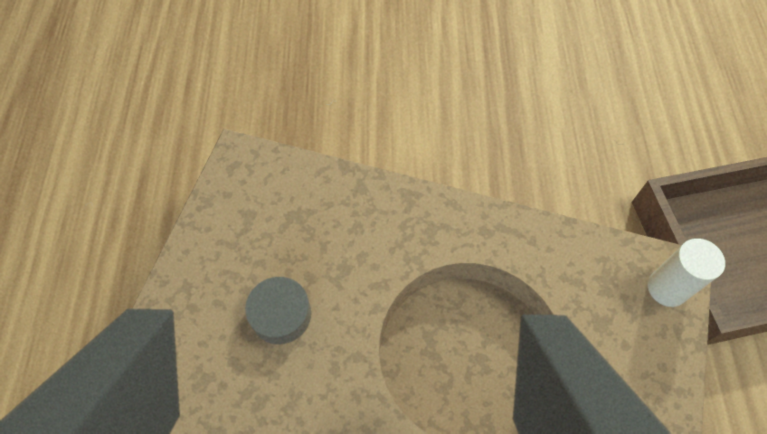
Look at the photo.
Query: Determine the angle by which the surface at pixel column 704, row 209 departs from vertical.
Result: 90 deg.
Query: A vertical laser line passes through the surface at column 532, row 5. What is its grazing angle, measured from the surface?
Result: 90 deg.
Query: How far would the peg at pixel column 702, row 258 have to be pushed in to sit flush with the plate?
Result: 2.0 centimeters.
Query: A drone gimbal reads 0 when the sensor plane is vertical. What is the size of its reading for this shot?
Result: 63 deg.
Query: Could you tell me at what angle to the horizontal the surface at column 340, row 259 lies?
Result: 0 deg.
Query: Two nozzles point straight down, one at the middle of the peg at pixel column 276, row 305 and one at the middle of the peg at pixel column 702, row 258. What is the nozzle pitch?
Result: 10.6 centimeters.
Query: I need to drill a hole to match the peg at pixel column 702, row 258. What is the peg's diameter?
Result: 1.1 centimeters.
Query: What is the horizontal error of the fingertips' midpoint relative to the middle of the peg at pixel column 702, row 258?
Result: 9.0 centimeters.
